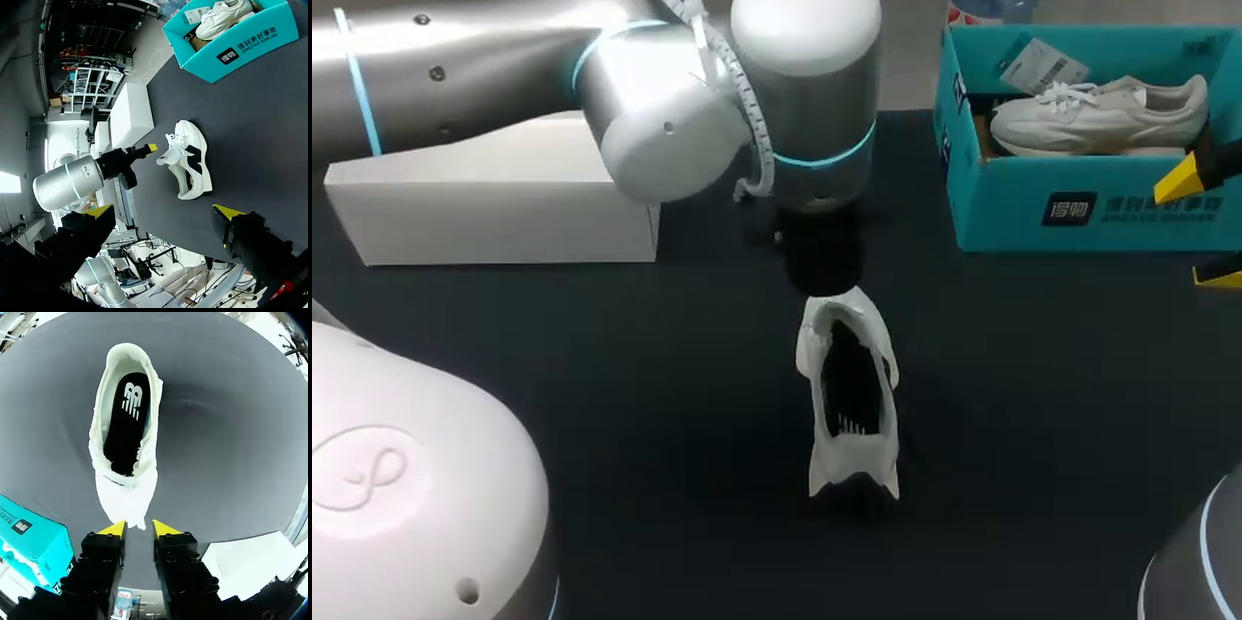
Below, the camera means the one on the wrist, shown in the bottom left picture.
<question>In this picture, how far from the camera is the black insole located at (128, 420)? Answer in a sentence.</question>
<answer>Along the camera's viewing axis, the black insole located at (128, 420) is 19.8 centimetres out.</answer>
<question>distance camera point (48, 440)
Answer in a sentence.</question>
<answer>Relative to the camera, point (48, 440) sits at a depth of 23.5 centimetres.</answer>
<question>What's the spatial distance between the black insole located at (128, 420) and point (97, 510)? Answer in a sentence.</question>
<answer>The direct distance between the black insole located at (128, 420) and point (97, 510) works out to 20.7 centimetres.</answer>
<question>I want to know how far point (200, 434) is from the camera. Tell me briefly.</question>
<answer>The camera sees point (200, 434) at a depth of 24.2 centimetres.</answer>
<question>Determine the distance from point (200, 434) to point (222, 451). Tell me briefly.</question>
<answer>The distance of point (200, 434) from point (222, 451) is about 6.0 centimetres.</answer>
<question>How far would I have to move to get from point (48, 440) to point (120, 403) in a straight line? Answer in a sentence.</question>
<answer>The direct distance between point (48, 440) and point (120, 403) works out to 19.5 centimetres.</answer>
